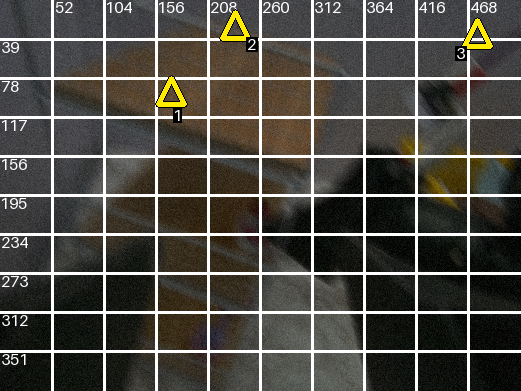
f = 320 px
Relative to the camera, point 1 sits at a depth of 25 cm.
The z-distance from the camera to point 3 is 72 cm.
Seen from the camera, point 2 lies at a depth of 44 cm.
